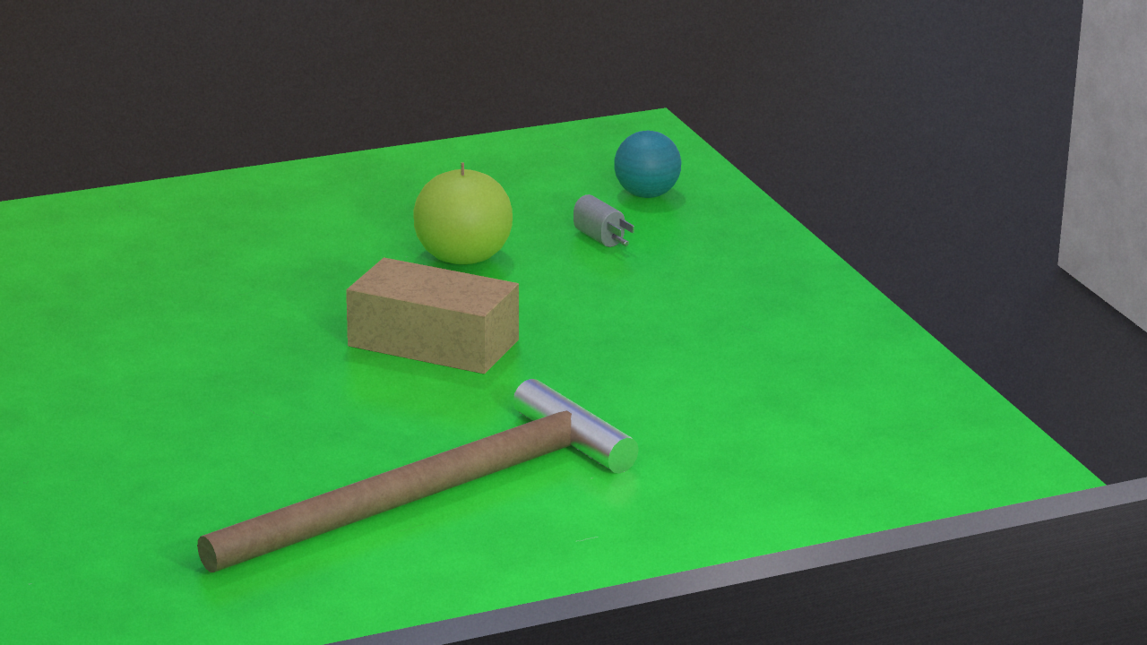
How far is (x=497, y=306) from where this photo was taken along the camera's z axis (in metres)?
2.06

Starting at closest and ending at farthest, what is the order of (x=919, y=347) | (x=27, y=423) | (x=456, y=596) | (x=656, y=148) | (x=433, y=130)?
(x=456, y=596)
(x=27, y=423)
(x=919, y=347)
(x=656, y=148)
(x=433, y=130)

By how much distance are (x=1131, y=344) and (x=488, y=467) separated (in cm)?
189.6

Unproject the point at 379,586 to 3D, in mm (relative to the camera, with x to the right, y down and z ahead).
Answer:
(-124, 169, 1795)

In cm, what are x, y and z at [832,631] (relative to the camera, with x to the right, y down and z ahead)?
(12.9, 15.4, 139.6)

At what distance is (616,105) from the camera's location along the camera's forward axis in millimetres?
4374

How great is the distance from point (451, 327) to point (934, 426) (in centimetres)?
36.0

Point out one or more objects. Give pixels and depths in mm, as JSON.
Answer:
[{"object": "box", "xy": [433, 315], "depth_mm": 2061}, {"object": "plug", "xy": [600, 221], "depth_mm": 2258}]

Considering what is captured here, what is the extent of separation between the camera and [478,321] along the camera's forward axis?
2047mm

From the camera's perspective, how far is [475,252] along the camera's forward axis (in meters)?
2.21

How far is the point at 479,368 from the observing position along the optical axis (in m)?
2.06

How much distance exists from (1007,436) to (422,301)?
438 millimetres

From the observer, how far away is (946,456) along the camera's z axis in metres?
1.96

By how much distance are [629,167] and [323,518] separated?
0.60 metres

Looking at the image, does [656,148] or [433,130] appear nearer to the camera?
[656,148]

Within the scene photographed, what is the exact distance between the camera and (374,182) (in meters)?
2.39

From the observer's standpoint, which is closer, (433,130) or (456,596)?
(456,596)

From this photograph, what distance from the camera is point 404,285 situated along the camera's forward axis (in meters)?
2.09
